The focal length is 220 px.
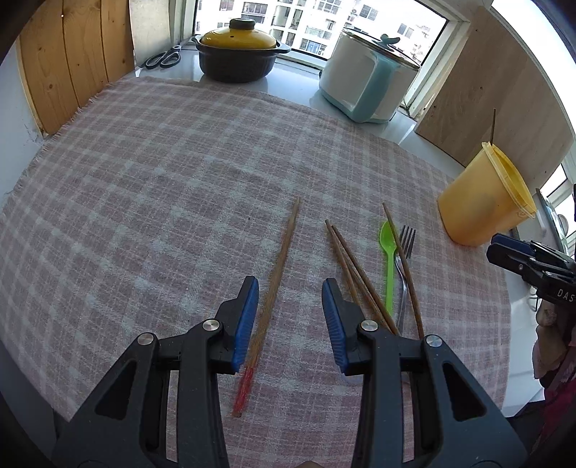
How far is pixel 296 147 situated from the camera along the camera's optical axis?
0.284 m

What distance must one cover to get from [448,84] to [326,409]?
594mm

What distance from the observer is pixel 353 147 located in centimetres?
31.6

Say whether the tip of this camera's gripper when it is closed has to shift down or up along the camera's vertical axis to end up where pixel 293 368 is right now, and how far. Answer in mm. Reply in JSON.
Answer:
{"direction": "down", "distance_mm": 84}

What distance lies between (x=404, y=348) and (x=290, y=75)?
1.691 ft

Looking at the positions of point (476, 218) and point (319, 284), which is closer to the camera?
point (319, 284)

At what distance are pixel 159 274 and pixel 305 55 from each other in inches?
23.16

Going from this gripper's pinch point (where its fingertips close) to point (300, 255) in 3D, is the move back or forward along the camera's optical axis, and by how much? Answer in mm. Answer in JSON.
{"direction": "forward", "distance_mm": 81}

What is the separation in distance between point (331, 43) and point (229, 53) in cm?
31.5

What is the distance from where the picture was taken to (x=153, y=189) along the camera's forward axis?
20.5 centimetres

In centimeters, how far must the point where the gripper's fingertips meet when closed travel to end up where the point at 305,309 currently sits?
7.1

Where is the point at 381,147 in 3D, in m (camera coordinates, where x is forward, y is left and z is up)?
(0.341, -0.160, 0.137)

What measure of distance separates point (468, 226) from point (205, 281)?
0.344 metres

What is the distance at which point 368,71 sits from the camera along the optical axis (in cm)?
27.0

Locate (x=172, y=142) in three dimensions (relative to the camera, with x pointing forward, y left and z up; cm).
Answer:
(24.1, 14.8, 10.8)

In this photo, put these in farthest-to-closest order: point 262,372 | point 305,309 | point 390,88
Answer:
point 390,88
point 305,309
point 262,372

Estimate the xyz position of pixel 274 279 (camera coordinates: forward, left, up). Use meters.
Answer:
(0.193, 0.012, -0.046)

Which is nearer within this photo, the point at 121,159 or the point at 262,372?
the point at 262,372

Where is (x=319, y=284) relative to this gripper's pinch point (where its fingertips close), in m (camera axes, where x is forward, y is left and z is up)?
(0.072, -0.029, -0.019)

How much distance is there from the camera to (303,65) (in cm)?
45.3

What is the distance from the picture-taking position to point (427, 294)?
8.86 inches

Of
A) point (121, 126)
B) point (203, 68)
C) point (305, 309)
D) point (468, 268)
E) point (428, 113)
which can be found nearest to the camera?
point (305, 309)

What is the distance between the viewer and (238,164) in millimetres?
246

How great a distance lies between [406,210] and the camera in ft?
0.923

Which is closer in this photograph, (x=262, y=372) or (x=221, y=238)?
(x=262, y=372)

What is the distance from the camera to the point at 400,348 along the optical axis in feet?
0.206

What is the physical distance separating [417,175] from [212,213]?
331 millimetres
